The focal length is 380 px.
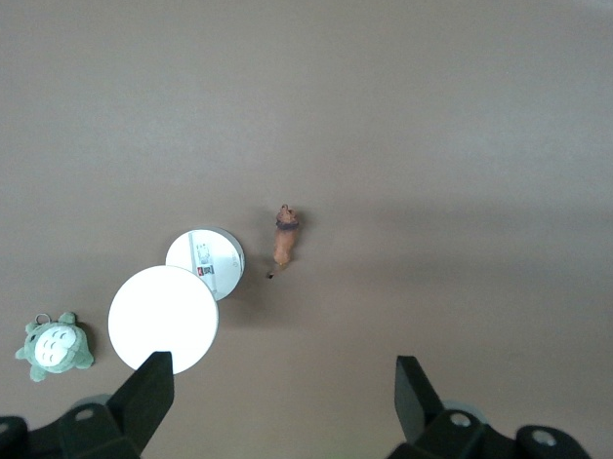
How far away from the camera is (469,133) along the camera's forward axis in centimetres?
59.2

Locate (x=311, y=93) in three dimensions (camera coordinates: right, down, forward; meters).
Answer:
(0.008, -0.210, 0.582)

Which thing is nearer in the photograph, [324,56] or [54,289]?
[324,56]

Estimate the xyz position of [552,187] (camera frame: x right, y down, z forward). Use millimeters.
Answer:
(398, -68, 605)

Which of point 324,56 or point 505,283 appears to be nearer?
point 324,56

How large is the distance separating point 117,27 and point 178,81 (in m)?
0.116

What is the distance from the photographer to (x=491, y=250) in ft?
2.037

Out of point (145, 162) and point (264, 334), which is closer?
point (145, 162)

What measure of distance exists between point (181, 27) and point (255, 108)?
16.0cm

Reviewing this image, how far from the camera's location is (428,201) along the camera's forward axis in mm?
608

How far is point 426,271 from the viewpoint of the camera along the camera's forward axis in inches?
24.65

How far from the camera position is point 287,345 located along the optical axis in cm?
64.6

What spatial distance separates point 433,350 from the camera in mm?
647

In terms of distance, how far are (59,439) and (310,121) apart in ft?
1.787

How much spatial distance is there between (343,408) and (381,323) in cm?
17.3

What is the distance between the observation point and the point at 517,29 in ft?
1.864

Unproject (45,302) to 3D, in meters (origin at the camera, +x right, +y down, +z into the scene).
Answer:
(-0.441, 0.124, 0.634)

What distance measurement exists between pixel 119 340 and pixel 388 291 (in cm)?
40.7

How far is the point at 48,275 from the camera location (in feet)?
2.055

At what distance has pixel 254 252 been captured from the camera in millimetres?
621

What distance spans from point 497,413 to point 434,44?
0.636m
